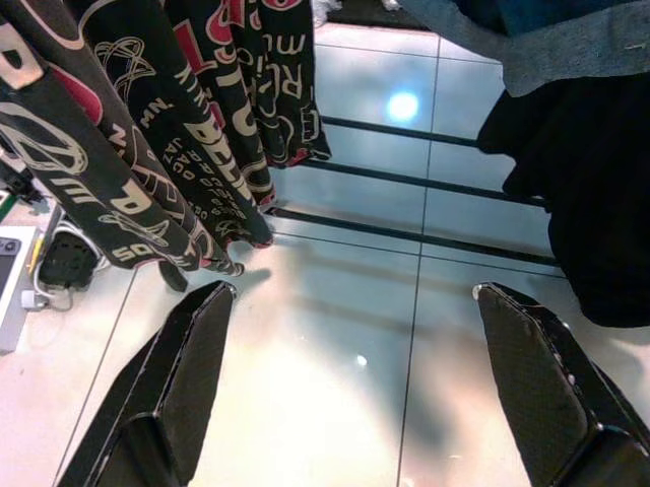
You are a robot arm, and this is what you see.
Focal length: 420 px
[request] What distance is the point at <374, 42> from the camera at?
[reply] 101.9 centimeters
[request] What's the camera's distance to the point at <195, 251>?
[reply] 41.9 centimeters
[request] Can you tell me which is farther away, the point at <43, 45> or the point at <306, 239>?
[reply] The point at <306, 239>
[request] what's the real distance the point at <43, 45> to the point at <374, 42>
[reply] 93.9 centimeters
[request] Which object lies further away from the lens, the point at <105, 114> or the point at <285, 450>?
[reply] The point at <285, 450>
